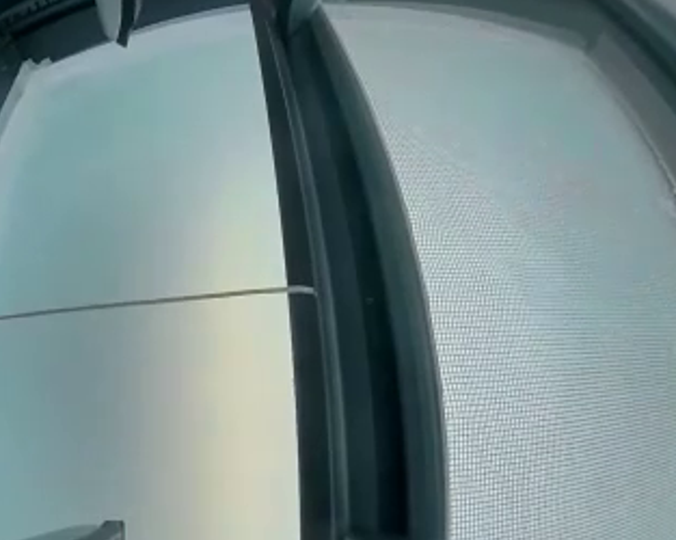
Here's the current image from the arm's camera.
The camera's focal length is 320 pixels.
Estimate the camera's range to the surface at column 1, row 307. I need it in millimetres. Around 152 mm.
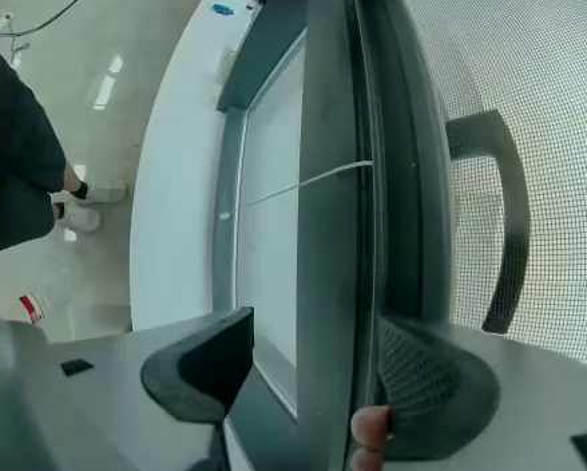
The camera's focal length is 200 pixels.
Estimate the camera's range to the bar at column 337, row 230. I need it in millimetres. Around 116 mm.
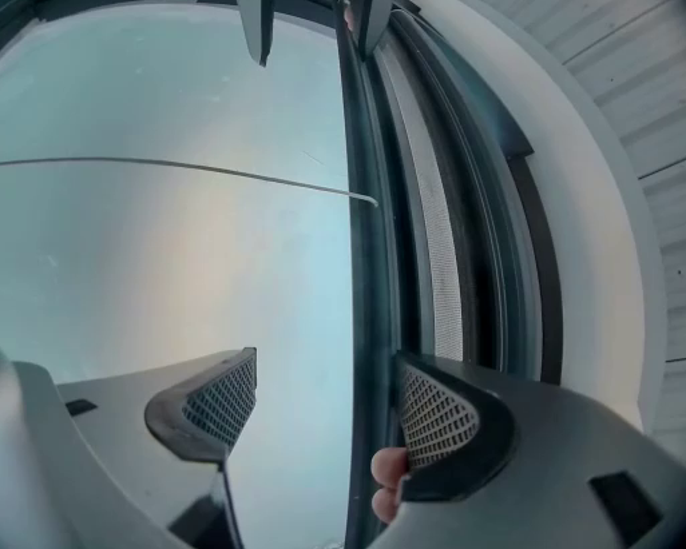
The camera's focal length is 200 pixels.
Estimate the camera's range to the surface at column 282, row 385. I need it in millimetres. Around 138 mm.
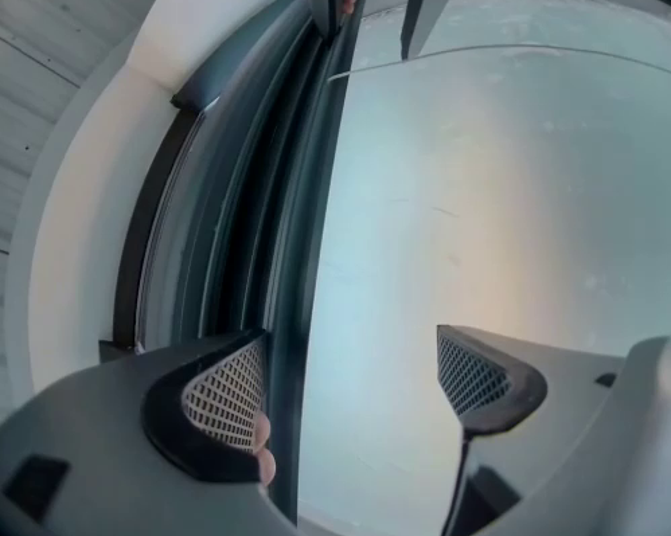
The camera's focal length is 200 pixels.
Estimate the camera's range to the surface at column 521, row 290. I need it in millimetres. Around 101 mm.
